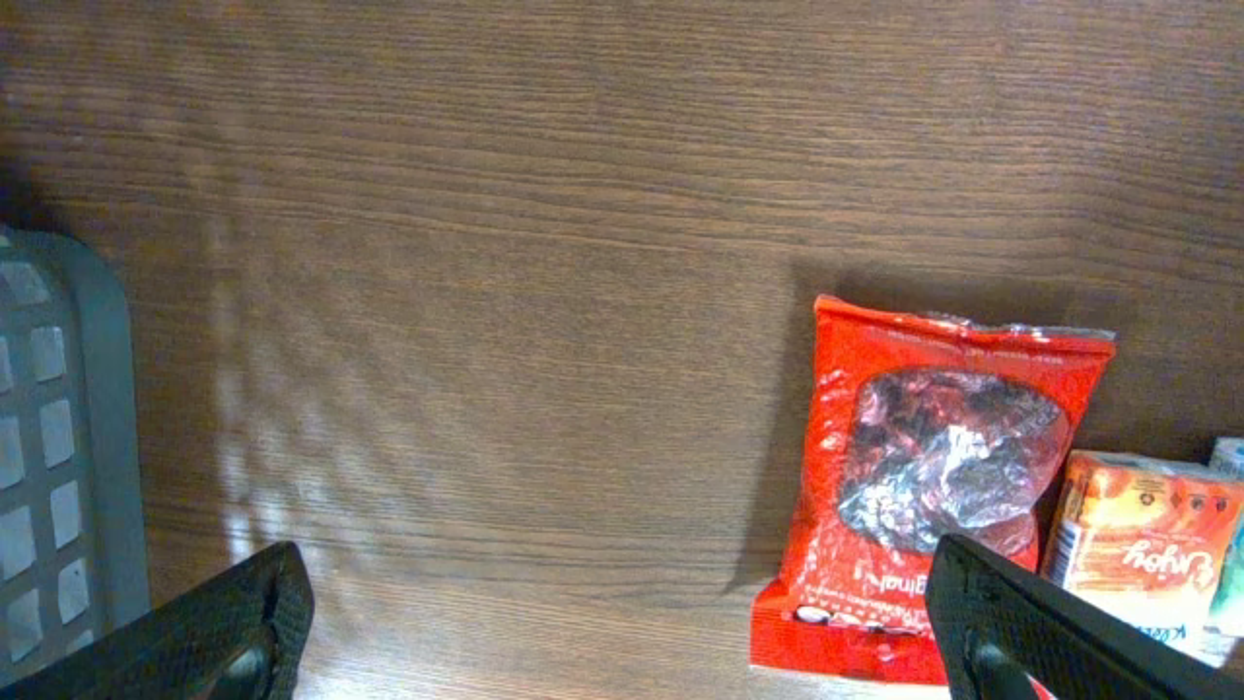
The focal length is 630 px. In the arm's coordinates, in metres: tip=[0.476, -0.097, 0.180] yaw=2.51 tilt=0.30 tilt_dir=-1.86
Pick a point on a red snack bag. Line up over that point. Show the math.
Red snack bag: at (953, 397)
Where the gripper would land: (666, 353)
Gap right in the image ≈ 0.112 m
Gap up in the image ≈ -0.010 m
Image right, in the arm's axes = (cos(yaw), sin(yaw)) = (cos(2.51), sin(2.51)) = (-0.807, 0.590)
Image up, in the arm's axes = (-sin(yaw), cos(yaw)) = (-0.590, -0.807)
Move = gap right · image right + gap up · image up = 0.112 · (-0.807, 0.590) + (-0.010) · (-0.590, -0.807) = (-0.084, 0.074) m
New position = tip + move = (0.476, -0.097) + (-0.084, 0.074) = (0.392, -0.023) m
Distance to move = √((-0.084)² + 0.074²) = 0.112 m
Lined up already (within 0.02 m)? 0.112 ≥ 0.02, so no
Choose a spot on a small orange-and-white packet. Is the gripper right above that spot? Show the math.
Small orange-and-white packet: at (1147, 518)
Where the gripper would land: (666, 353)
Gap right in the image ≈ 0.189 m
Gap up in the image ≈ -0.055 m
Image right, in the arm's axes = (cos(yaw), sin(yaw)) = (cos(2.51), sin(2.51)) = (-0.807, 0.590)
Image up, in the arm's axes = (-sin(yaw), cos(yaw)) = (-0.590, -0.807)
Move = gap right · image right + gap up · image up = 0.189 · (-0.807, 0.590) + (-0.055) · (-0.590, -0.807) = (-0.120, 0.156) m
New position = tip + move = (0.476, -0.097) + (-0.120, 0.156) = (0.356, 0.059) m
Distance to move = √((-0.120)² + 0.156²) = 0.197 m
Lined up (within 0.02 m)? 0.197 ≥ 0.02, so no
